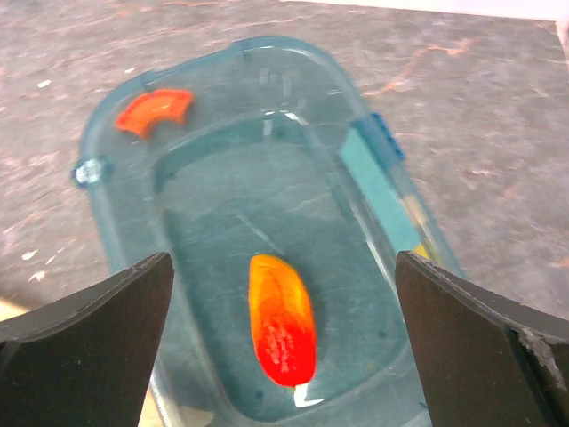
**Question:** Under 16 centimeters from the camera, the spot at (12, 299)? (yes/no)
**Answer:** no

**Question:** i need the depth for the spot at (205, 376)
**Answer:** 35 centimeters

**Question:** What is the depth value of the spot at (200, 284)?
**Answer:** 38 centimeters

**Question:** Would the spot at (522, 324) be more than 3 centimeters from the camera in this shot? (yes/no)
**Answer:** yes

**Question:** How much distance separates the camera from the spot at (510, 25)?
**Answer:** 49 centimeters

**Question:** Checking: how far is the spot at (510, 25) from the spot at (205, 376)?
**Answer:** 55 centimeters

